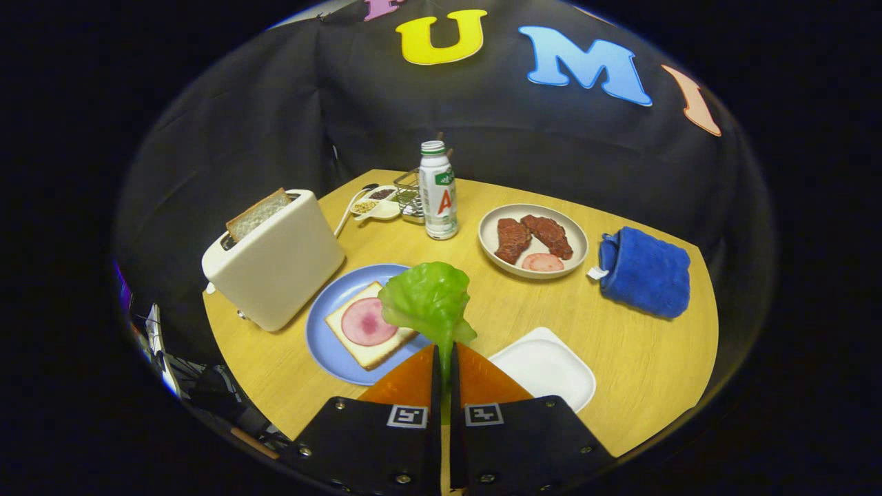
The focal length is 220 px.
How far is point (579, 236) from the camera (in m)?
0.362
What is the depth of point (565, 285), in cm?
30.7
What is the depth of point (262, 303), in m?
0.220
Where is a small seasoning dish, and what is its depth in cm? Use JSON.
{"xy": [375, 204], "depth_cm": 52.4}
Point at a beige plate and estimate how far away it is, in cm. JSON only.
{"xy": [534, 241], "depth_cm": 38.8}
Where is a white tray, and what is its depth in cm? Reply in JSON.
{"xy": [548, 365], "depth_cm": 20.4}
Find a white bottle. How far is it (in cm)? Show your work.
Pixel: (438, 191)
Endpoints: (419, 191), (455, 188)
Size in the image = sqrt((455 - 419)**2 + (191 - 188)**2) = 36 px
Real size ~ 5.9 cm
Distance = focal length * real size / size in the image = 220 * 5.9 / 36 = 36.1 cm
